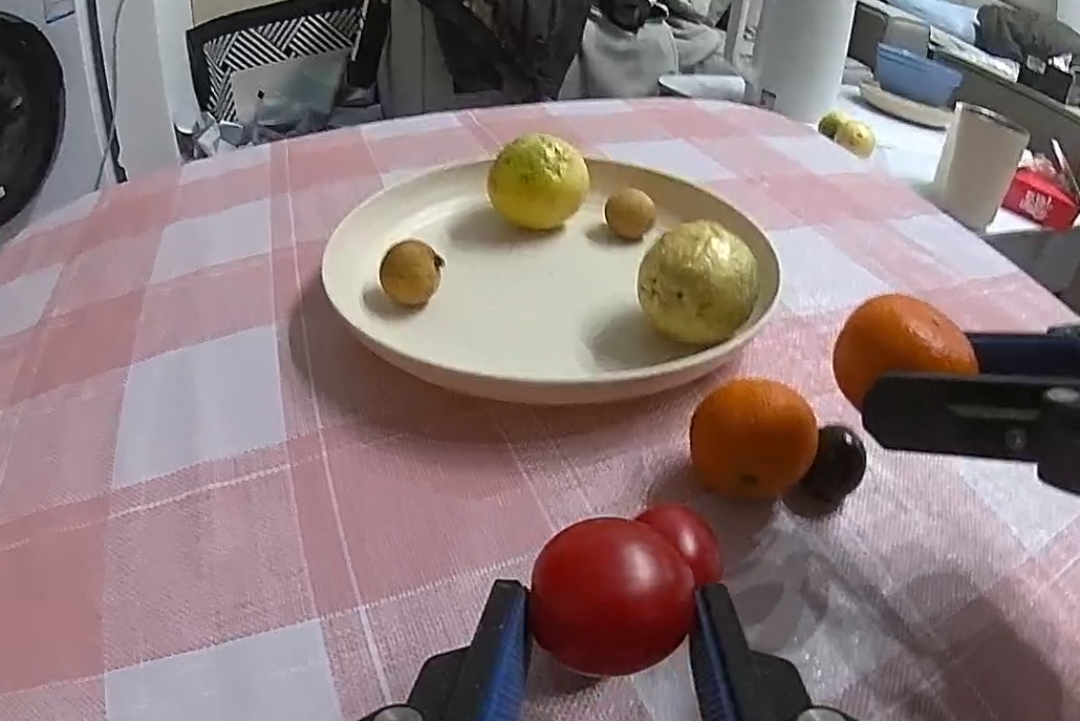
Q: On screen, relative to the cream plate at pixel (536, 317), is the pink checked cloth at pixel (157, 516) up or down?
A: Down.
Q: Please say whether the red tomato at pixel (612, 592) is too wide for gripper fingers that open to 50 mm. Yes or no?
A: No.
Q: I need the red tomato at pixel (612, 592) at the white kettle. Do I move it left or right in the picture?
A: Right.
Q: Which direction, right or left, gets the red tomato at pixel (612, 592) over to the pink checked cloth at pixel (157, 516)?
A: Left.
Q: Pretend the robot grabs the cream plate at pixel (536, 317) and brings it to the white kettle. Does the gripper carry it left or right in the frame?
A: Right.
